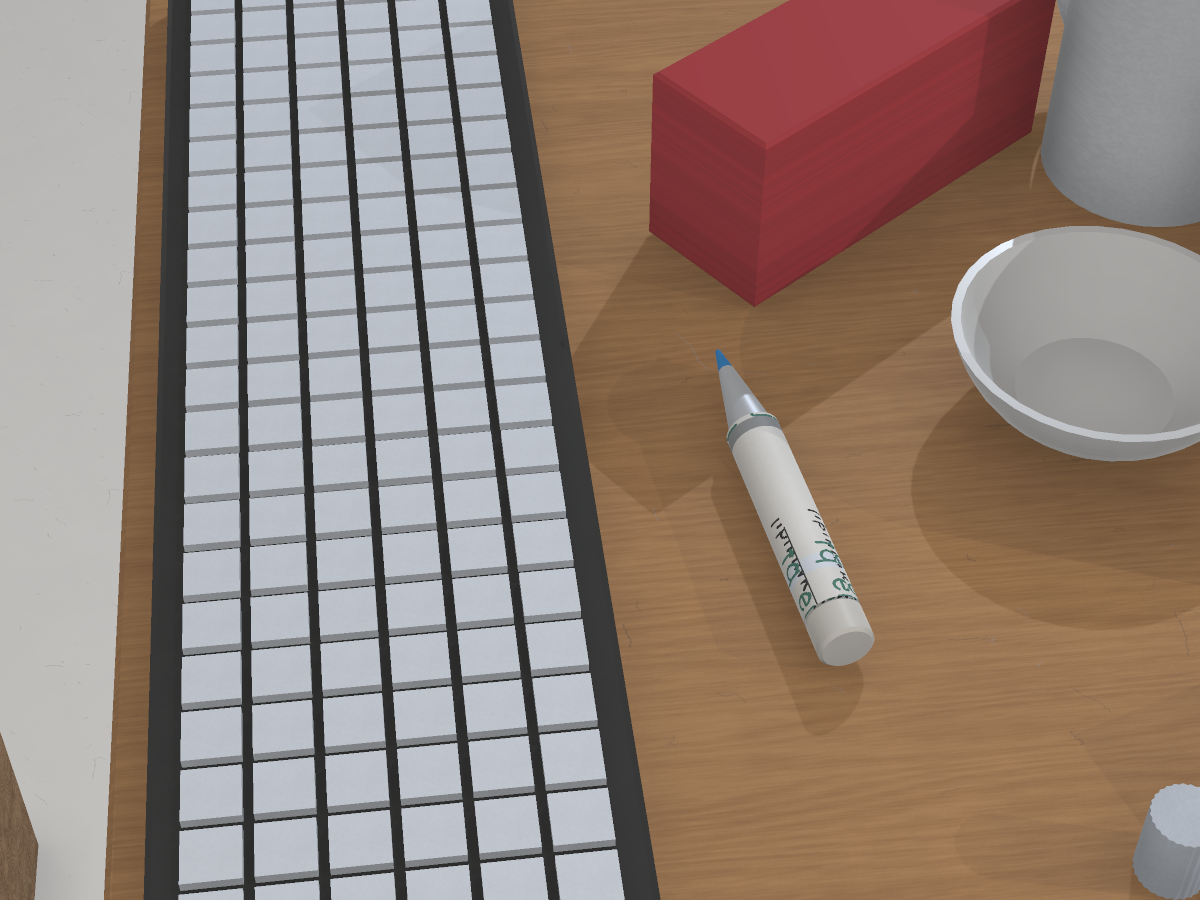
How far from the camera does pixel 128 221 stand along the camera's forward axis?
1795 millimetres

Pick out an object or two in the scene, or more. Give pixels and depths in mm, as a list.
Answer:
- marker [793,526]: 624 mm
- keyboard [373,479]: 639 mm

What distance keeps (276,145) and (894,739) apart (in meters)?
0.31

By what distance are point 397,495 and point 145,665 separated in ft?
0.29

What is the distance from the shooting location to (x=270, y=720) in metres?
0.57

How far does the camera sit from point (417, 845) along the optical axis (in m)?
0.55

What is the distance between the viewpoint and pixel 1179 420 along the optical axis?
0.67 meters

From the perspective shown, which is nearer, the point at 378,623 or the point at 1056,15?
the point at 378,623

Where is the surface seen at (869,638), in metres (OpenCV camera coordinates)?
(0.076, 0.053, 0.602)

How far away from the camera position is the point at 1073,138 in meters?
0.74

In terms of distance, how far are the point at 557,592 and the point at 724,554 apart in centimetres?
6.0

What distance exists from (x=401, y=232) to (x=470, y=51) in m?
0.10

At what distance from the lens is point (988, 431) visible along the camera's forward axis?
673 mm

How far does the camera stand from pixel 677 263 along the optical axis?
728 millimetres

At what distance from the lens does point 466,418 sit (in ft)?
2.14

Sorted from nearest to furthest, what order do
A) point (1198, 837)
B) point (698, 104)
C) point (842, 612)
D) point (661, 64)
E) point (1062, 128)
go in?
point (1198, 837)
point (842, 612)
point (698, 104)
point (1062, 128)
point (661, 64)

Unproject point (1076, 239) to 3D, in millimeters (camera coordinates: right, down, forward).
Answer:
(154, -68, 692)

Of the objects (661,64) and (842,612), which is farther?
(661,64)
